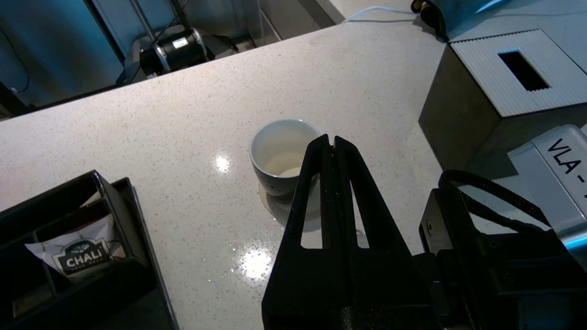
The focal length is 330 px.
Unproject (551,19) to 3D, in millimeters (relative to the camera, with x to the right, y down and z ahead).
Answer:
(533, -301, 652)

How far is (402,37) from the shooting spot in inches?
25.60

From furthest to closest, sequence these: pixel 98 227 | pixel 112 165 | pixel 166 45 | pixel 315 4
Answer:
pixel 166 45 > pixel 315 4 > pixel 112 165 > pixel 98 227

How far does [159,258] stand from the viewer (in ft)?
1.407

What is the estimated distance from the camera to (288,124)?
0.424 m

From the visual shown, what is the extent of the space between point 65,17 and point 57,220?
4.993 ft

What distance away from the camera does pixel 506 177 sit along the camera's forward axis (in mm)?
455

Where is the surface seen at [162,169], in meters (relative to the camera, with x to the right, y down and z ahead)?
(-0.201, 0.007, 0.505)

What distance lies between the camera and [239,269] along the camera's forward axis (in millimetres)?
416

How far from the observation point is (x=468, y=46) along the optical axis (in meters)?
0.403

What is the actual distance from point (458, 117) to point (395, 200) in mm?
137

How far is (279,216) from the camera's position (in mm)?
450

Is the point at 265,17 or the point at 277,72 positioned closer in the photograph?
the point at 277,72

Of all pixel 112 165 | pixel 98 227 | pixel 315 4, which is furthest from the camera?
pixel 315 4

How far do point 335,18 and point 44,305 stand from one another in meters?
0.720

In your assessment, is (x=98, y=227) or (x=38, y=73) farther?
(x=38, y=73)

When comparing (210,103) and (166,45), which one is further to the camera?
(166,45)

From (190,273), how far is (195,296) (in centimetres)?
2.9

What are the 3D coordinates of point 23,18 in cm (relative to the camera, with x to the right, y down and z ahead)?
(-113.5, -61.8, 139.7)

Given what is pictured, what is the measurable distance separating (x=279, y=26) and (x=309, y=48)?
71.5 centimetres

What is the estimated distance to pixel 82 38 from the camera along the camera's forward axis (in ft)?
5.196

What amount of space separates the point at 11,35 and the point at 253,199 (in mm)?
1589

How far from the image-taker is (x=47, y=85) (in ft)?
5.483
